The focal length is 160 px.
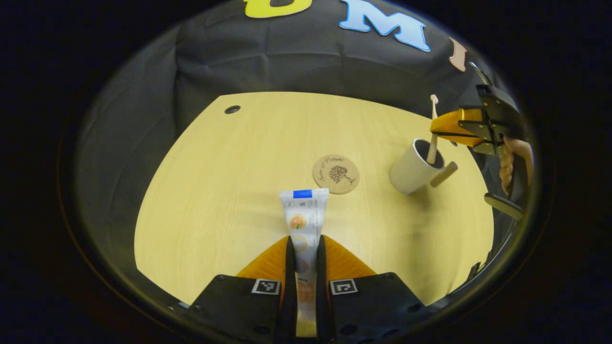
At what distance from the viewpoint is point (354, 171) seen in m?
0.322

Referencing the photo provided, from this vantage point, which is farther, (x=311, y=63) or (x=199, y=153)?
(x=311, y=63)

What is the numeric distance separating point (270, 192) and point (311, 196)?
174 millimetres

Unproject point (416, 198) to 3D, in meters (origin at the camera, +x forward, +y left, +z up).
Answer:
(0.282, -0.259, -0.069)

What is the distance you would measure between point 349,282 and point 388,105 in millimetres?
798

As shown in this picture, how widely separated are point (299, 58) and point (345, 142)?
0.502 metres

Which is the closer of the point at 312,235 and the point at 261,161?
the point at 312,235

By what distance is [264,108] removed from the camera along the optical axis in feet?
1.510

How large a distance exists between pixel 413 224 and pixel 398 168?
144 millimetres

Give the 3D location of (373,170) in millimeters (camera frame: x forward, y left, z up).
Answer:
(328, -157, 6)

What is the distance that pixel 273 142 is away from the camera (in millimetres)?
364

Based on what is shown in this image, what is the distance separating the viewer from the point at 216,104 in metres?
0.491

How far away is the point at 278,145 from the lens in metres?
0.358

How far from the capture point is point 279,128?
398mm

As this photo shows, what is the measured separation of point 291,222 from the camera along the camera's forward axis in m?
0.123

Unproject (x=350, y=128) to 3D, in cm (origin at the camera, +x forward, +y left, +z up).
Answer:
(41.5, -12.9, 14.8)

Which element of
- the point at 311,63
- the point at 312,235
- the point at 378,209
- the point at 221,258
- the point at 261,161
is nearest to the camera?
the point at 312,235

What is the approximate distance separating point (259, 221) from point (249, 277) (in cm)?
18.8

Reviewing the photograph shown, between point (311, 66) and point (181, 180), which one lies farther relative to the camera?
point (311, 66)

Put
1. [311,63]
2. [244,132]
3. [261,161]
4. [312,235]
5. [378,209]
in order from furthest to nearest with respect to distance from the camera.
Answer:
[311,63] > [244,132] > [261,161] > [378,209] > [312,235]

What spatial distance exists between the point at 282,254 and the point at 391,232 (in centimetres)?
23.7

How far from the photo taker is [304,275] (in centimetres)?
10.1

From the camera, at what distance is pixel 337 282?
0.064m
